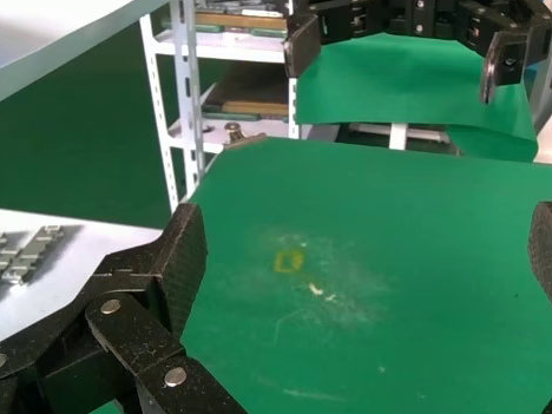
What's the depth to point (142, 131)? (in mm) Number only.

2406

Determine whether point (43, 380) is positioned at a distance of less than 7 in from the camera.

yes

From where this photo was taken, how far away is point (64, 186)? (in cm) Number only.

206.0

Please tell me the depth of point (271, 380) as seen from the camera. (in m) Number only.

0.459

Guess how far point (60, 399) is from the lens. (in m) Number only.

0.105

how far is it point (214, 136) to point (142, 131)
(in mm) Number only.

882

